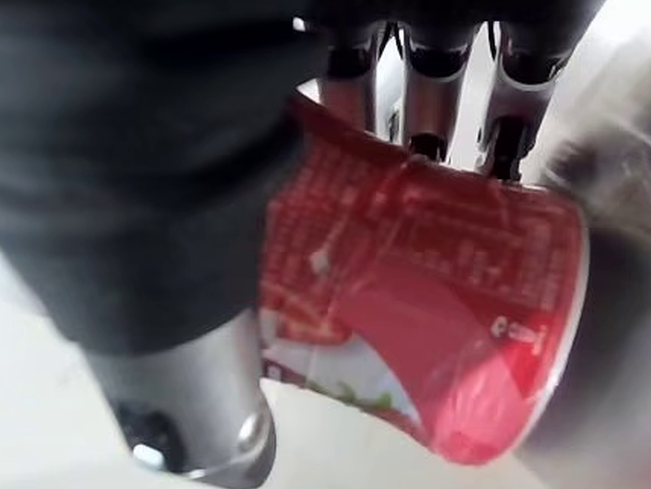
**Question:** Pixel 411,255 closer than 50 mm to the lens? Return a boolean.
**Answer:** False

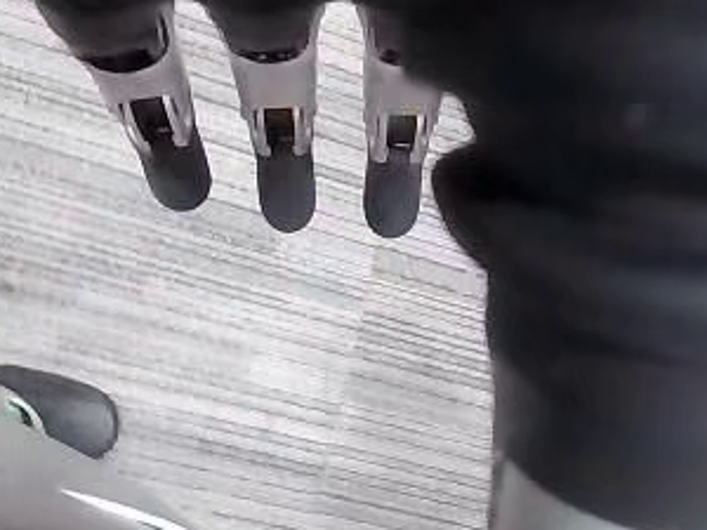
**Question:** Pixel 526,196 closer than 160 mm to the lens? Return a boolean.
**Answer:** True

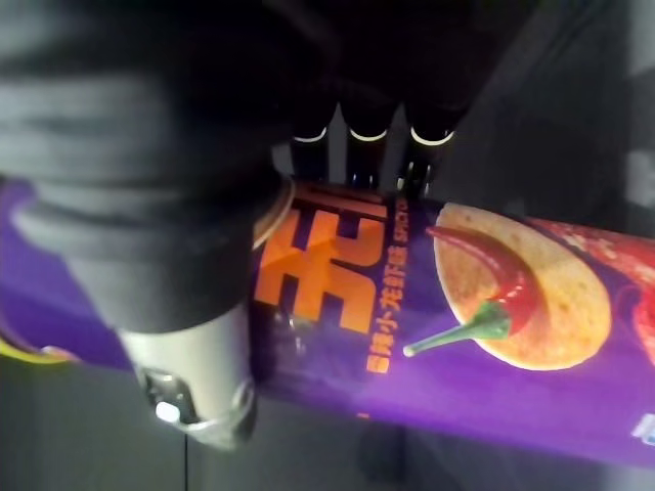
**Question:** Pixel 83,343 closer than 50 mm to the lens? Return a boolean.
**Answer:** False

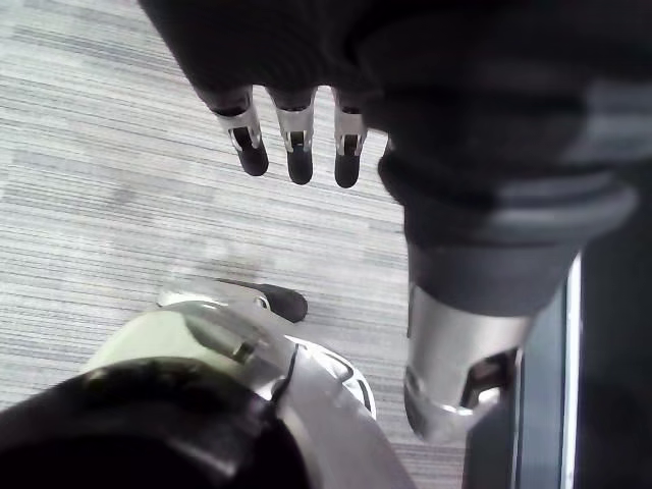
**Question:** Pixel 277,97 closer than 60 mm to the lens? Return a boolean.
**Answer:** False

